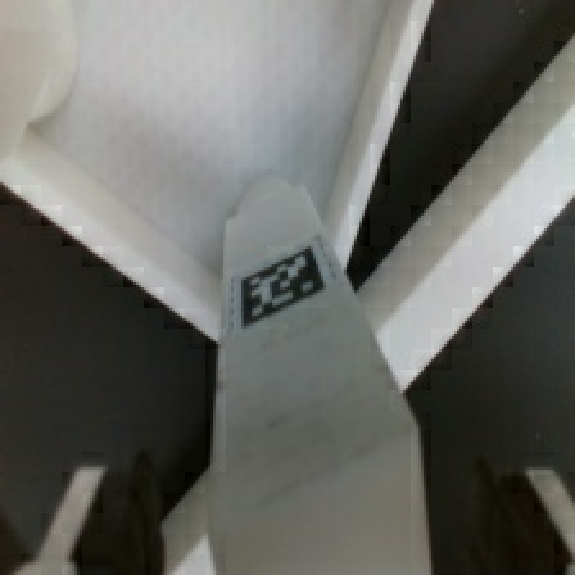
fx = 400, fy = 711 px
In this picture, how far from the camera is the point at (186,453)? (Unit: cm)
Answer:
19.7 cm from the camera.
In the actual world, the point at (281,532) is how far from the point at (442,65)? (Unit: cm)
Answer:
It comes to 15.4 cm.
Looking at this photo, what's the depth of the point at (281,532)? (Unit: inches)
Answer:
It's 2.5 in away.
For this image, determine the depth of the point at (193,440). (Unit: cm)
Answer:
I'd estimate 19.7 cm.
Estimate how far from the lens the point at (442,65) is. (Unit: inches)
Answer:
I'd say 7.1 in.
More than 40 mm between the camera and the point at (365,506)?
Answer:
yes
